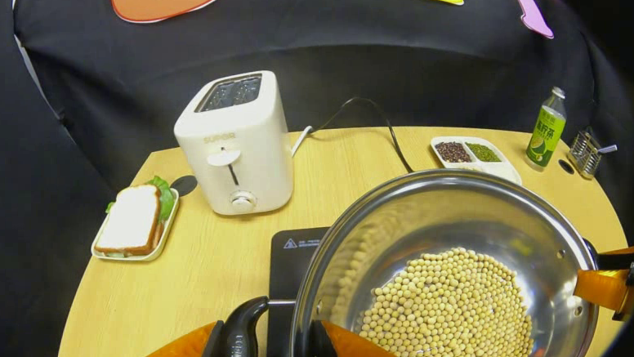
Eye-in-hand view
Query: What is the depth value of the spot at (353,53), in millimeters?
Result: 476
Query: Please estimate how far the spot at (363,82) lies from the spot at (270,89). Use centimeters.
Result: 28.8
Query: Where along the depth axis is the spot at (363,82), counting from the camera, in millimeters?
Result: 522
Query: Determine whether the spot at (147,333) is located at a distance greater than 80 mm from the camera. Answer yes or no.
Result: Yes
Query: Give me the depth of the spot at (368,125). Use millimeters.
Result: 590
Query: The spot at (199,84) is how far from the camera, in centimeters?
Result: 46.1
